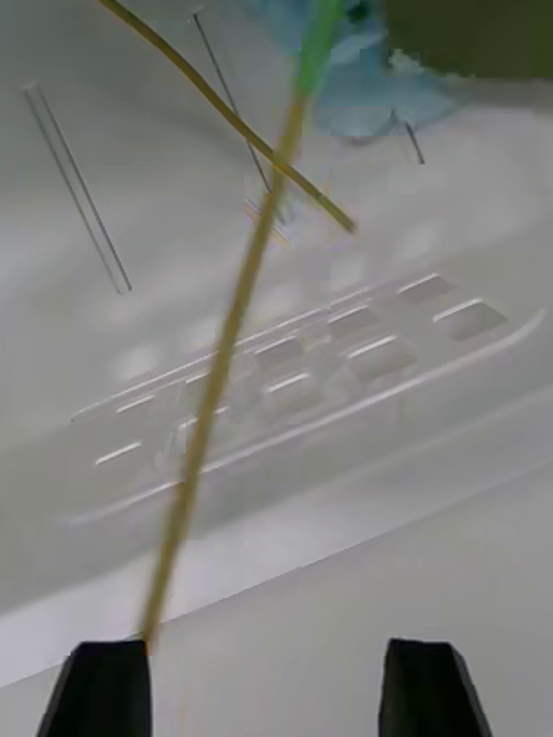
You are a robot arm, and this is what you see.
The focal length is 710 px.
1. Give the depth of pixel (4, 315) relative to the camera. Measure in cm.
24.6 cm
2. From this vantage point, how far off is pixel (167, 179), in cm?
23.8 cm
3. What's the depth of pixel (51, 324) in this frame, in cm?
24.8 cm
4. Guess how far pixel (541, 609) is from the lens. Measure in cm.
28.8 cm
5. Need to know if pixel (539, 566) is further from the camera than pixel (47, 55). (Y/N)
Y
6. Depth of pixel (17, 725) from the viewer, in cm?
29.4 cm
